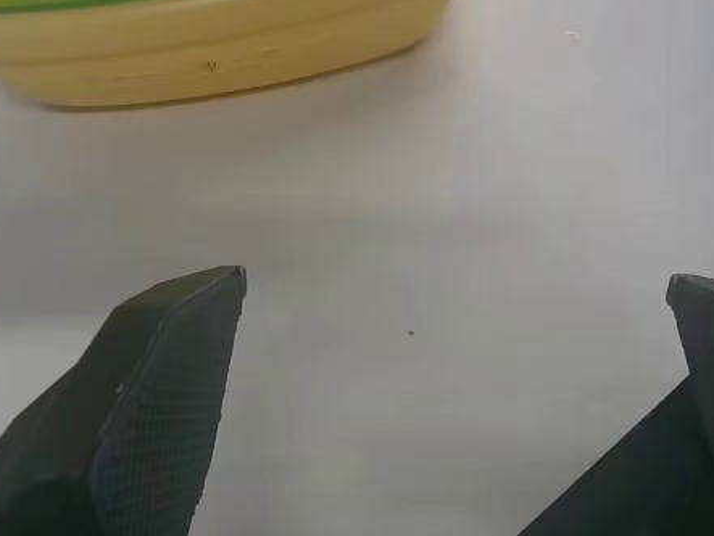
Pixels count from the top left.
The surface at (202, 316) and the surface at (134, 94) are 13 cm apart.
The surface at (70, 66) has a depth from the camera of 18 cm.
Weighing the surface at (202, 316) against the surface at (97, 408) for camera distance, the nearer is the surface at (97, 408).
As for the surface at (165, 472) and the surface at (339, 92), the farther away is the surface at (339, 92).
The surface at (553, 446) sits 12 cm from the camera.
distance from the surface at (553, 446) to the surface at (70, 66) is roughly 16 cm
The surface at (165, 472) lies at a distance from the surface at (339, 92) of about 14 cm.
The camera sees the surface at (134, 94) at a depth of 19 cm.
